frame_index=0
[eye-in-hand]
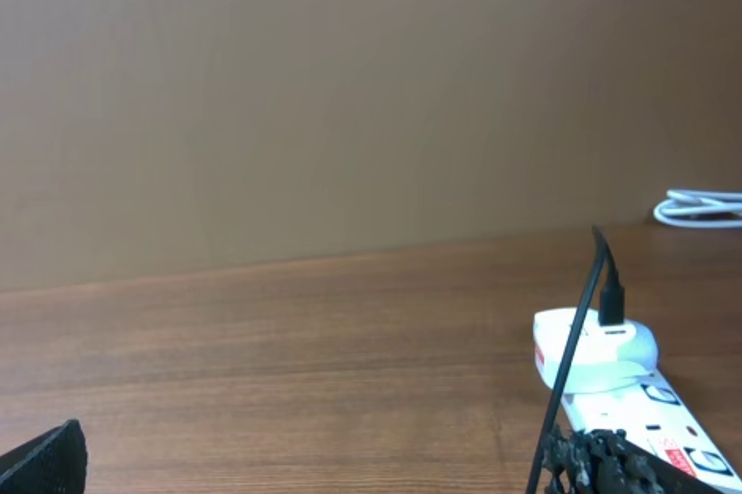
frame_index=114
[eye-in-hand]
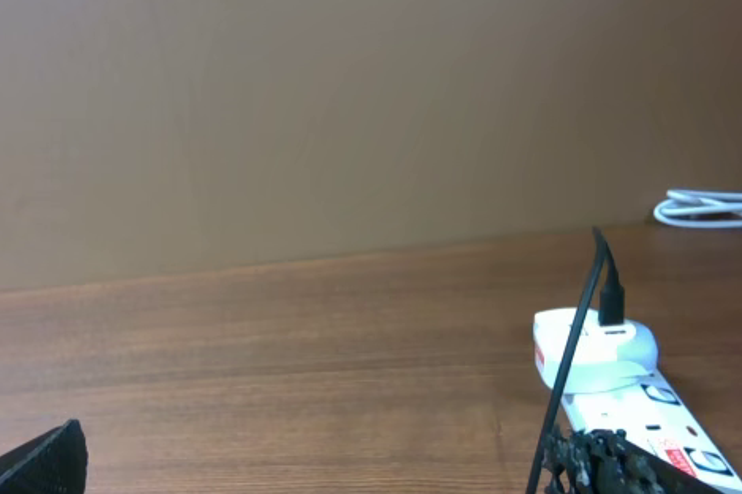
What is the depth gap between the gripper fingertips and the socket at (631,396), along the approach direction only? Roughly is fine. 18 cm
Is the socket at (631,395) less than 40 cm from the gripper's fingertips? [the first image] yes
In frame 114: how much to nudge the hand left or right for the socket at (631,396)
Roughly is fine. 18 cm to the right
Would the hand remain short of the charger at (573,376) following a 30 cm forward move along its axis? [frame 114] no
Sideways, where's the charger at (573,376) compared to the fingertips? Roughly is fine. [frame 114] 15 cm to the right
